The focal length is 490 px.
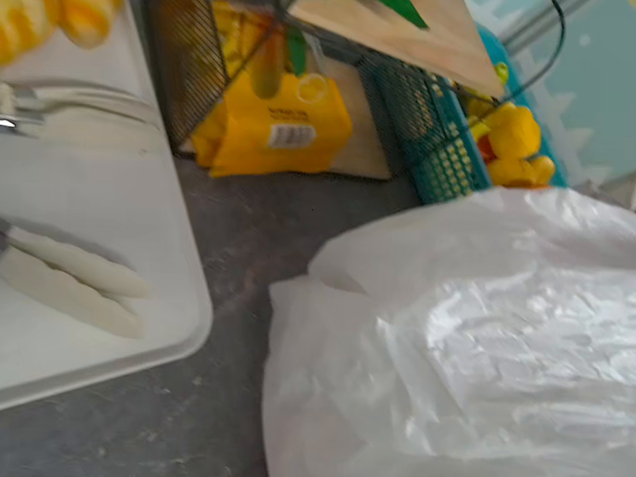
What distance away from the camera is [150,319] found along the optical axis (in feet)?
1.085

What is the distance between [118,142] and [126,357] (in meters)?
0.152

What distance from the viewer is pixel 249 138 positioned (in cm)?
38.2

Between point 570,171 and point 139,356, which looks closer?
point 139,356

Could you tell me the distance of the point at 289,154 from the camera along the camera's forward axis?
427 mm

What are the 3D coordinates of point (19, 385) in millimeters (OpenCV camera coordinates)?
(-170, 78, 266)

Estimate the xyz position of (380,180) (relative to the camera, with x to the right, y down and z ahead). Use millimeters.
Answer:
(73, -66, 594)

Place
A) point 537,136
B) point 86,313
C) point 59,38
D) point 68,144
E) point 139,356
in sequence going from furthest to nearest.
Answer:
point 537,136 → point 59,38 → point 68,144 → point 139,356 → point 86,313

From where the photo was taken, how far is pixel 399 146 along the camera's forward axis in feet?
2.125

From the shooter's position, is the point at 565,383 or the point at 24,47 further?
the point at 24,47

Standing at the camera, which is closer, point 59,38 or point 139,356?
point 139,356

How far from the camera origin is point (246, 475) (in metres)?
0.345

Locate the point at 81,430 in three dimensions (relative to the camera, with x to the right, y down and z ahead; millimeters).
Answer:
(-141, 107, 282)

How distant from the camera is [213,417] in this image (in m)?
0.343

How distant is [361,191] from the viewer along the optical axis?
57.0 cm

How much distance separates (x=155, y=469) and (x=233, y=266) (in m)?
0.157

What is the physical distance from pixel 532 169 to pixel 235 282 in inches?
19.26

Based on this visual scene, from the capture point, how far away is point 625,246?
25.0cm

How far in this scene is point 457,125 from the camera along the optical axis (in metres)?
0.579

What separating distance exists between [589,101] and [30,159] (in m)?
0.751

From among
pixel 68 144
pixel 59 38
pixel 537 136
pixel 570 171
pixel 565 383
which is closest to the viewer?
pixel 565 383

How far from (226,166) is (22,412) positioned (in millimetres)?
218

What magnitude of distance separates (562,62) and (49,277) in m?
0.784
